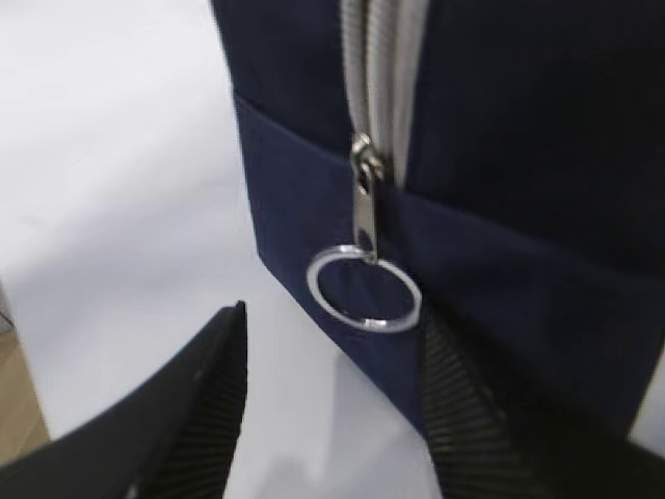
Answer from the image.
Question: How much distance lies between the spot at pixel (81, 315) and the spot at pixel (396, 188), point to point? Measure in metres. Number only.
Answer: 0.177

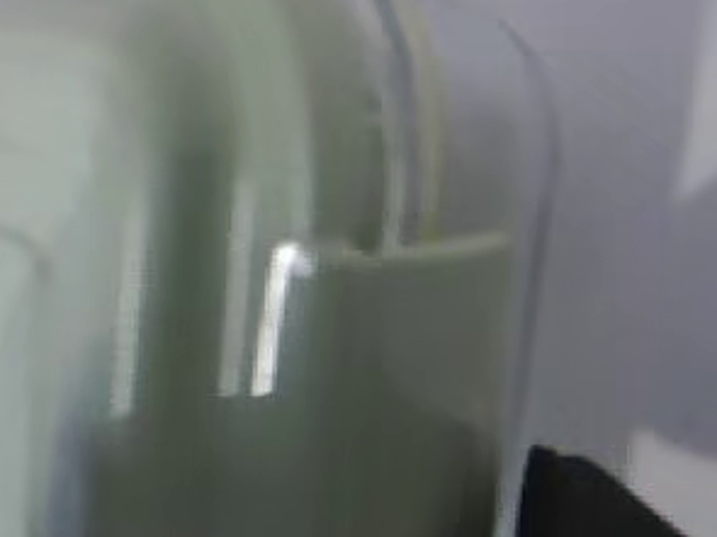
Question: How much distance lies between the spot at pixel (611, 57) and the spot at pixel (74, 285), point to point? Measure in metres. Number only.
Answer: 0.070

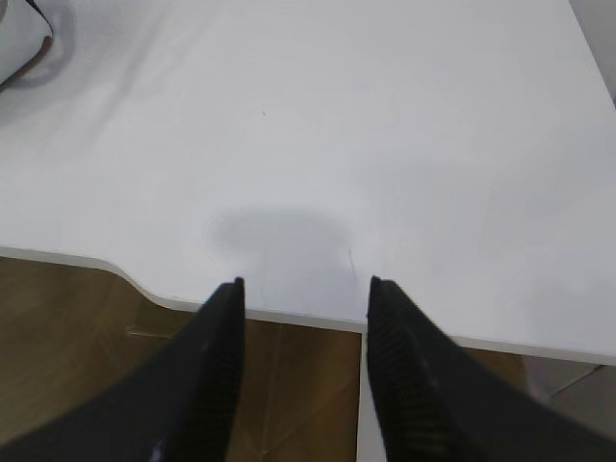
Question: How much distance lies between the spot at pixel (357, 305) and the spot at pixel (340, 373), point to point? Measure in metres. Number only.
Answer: 0.788

